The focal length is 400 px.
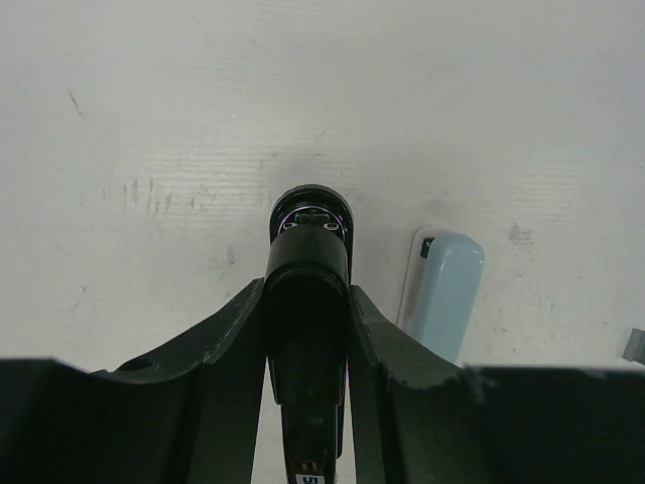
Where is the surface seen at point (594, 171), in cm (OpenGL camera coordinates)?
(18.6, 5.1, -26.6)

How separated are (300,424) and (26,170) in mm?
228

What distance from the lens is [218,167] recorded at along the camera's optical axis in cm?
24.8

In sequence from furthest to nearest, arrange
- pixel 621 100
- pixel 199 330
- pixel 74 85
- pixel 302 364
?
1. pixel 621 100
2. pixel 74 85
3. pixel 302 364
4. pixel 199 330

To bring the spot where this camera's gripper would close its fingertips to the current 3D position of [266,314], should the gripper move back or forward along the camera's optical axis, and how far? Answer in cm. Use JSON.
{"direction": "back", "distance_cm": 2.4}

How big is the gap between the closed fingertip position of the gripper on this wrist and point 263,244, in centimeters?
11.3

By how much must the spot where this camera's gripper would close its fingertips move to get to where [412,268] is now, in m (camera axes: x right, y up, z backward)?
(0.066, 0.003, -0.112)

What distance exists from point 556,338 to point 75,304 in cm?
33.0

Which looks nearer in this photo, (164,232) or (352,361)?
(352,361)

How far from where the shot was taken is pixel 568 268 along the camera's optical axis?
10.78 inches

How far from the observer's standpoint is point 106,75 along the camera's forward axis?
23.6 cm

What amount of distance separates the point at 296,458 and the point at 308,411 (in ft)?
0.083

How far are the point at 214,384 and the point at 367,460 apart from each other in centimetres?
3.5

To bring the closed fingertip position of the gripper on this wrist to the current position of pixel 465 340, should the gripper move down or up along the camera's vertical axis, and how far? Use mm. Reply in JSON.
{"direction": "down", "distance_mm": 48}

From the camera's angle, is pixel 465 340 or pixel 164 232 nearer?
pixel 164 232

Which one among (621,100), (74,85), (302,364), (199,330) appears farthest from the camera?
(621,100)

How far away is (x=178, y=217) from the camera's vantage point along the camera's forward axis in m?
0.250

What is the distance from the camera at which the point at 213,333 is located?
93 millimetres

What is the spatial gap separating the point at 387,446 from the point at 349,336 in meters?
0.068

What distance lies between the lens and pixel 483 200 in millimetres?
263

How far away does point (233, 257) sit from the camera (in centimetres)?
25.6

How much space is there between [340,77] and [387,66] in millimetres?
31

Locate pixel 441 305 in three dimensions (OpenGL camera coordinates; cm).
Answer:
(6.8, -3.3, -22.2)

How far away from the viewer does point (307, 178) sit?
25.3 centimetres

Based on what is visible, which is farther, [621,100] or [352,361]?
[621,100]

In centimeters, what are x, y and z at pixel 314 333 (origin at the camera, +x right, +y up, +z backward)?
(-0.2, -2.7, -12.5)

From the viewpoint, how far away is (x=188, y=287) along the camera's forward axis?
0.844 ft
